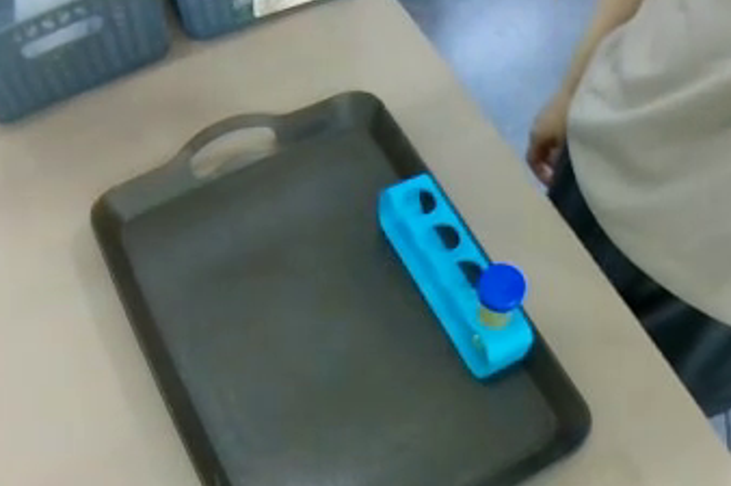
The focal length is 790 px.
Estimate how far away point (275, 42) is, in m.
0.77
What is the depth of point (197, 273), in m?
0.65
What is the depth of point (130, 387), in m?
0.60
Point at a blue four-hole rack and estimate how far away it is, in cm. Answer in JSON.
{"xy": [446, 268], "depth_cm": 60.5}
